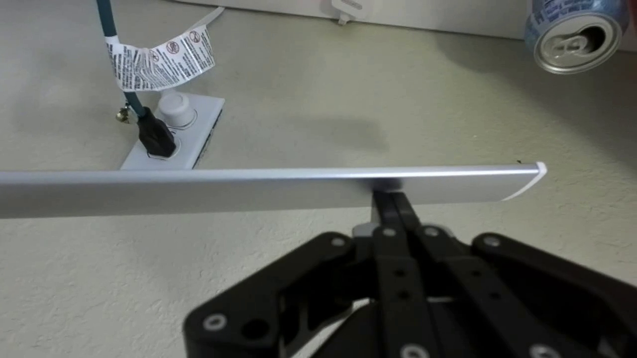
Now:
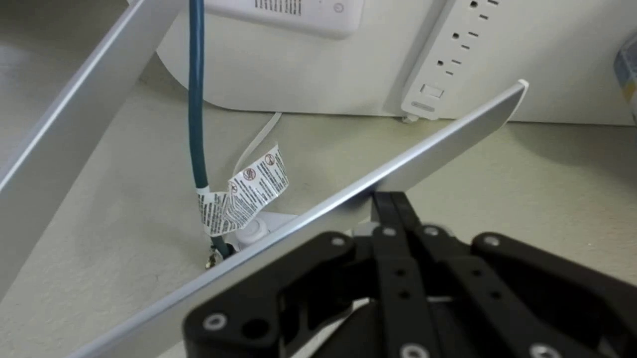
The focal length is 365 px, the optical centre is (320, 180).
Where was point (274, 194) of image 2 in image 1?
[199, 70]
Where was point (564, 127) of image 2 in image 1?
[483, 40]
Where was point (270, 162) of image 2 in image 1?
[195, 39]
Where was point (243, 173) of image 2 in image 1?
[166, 45]
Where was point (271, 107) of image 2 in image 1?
[214, 2]
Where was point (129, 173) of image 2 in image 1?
[66, 52]
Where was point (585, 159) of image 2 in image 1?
[493, 69]
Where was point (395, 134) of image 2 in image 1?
[330, 36]
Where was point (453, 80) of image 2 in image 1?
out of view
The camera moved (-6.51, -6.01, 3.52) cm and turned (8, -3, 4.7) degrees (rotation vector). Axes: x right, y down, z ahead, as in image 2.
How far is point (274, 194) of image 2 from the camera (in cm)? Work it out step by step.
Match in image 1: (199, 70)
Lens distortion: small
Without the rotation = (199, 70) rotated by (-8, 3, -4.7) degrees = (217, 134)
Parallax in y = 134 - 194 = -60 px
Pixels from centre = 134 - 180 = -46 px
Depth = (focal length * move down - pixels from centre * move ahead) / parallax = (365 * (-6.01) - (-46) * 3.52) / (-60) = (-2193.65 - (-161.92)) / (-60) = -2031.73 / (-60) = 33.9 cm
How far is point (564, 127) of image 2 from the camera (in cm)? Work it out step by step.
Match in image 1: (483, 40)
Lens distortion: small
Without the rotation = (483, 40) rotated by (-8, 3, -4.7) degrees = (489, 80)
Parallax in x = 489 - 564 = -75 px
Pixels from centre = 489 - 320 = 169 px
Depth = (focal length * move right - pixels from centre * move ahead) / parallax = (365 * (-6.51) - 169 * 3.52) / (-75) = (-2376.15 - 594.88) / (-75) = -2971.03 / (-75) = 39.6 cm
